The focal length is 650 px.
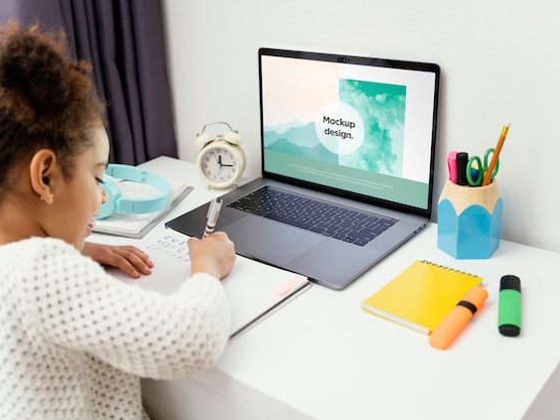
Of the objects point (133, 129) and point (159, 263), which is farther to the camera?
point (133, 129)

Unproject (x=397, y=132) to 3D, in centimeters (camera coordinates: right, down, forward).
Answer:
(20, -14, 114)

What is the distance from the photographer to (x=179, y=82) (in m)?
1.54

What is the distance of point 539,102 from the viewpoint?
1.01 m

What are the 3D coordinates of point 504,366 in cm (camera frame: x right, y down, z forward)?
(27, 18, 77)

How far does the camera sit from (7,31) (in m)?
0.77

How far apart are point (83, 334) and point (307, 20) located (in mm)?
768

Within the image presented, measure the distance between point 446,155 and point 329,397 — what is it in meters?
0.55

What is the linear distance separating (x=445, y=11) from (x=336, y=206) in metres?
0.39

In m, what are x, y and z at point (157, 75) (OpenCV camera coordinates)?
(-0.29, -0.31, 1.52)

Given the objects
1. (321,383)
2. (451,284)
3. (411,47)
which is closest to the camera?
(321,383)

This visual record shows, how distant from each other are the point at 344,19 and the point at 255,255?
1.54 feet

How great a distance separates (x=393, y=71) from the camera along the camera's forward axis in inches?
43.9

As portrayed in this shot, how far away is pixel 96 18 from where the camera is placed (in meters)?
1.41

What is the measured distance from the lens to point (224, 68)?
1431mm

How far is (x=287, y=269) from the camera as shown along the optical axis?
100cm

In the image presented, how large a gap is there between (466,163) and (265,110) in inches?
18.6

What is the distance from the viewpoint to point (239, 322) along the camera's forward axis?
2.83ft

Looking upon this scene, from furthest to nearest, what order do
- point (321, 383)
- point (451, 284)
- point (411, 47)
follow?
1. point (411, 47)
2. point (451, 284)
3. point (321, 383)

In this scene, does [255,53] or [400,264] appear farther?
[255,53]

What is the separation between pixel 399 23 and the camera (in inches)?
43.9

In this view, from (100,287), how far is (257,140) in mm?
747

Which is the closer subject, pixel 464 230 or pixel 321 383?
pixel 321 383
